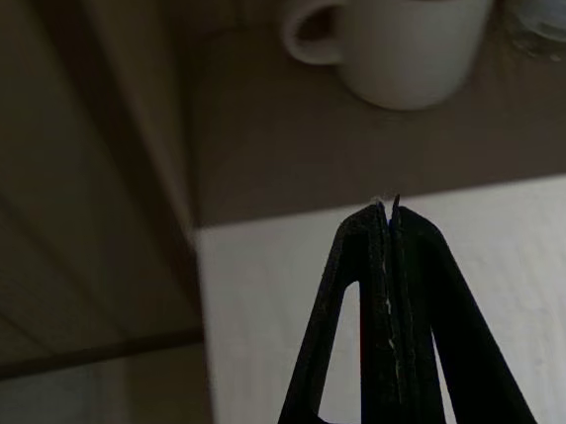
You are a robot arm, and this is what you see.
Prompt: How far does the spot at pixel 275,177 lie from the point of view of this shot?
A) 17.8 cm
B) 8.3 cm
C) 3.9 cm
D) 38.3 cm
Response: D

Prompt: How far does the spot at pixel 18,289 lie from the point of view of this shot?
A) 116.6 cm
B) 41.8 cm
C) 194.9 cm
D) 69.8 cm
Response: D

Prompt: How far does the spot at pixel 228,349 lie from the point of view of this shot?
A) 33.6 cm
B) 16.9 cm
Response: A

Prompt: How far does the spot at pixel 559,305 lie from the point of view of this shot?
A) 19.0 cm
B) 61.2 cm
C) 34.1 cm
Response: C

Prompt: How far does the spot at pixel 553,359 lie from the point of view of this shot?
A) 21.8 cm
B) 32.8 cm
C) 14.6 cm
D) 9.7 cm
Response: B

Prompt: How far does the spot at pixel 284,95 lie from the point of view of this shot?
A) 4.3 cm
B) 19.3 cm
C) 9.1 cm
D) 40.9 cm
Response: D

